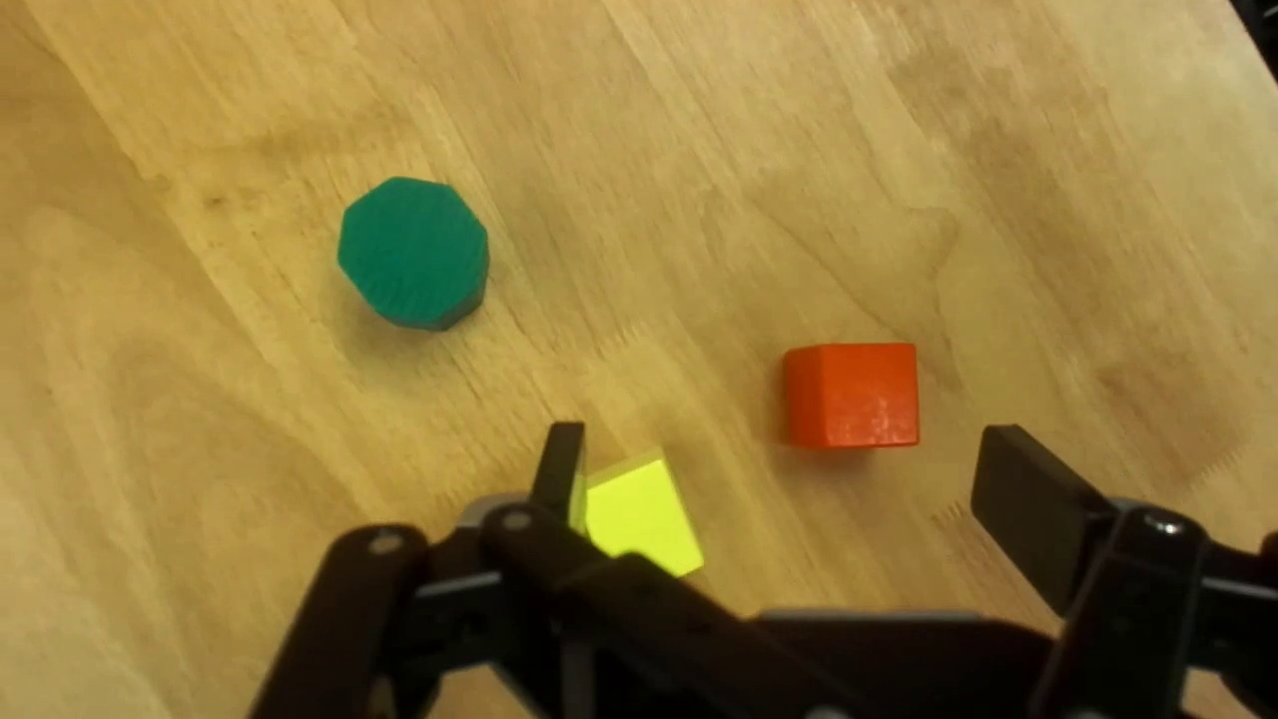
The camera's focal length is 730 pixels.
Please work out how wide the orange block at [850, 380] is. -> Just about 0.040 m.
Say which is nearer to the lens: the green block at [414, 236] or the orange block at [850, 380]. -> Closer: the green block
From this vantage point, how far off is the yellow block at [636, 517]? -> It's roughly 0.210 m from the lens.
